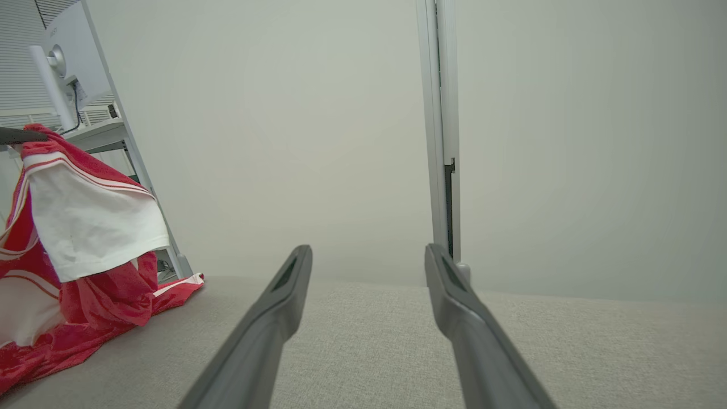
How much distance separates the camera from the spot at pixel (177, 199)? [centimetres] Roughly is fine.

95 cm

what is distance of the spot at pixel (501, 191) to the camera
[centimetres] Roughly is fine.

59 cm

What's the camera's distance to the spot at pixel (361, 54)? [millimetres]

592 mm

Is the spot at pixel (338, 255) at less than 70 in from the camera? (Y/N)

Y

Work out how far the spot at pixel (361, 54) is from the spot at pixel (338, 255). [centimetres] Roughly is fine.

50 cm

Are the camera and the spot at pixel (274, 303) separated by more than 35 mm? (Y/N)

Y

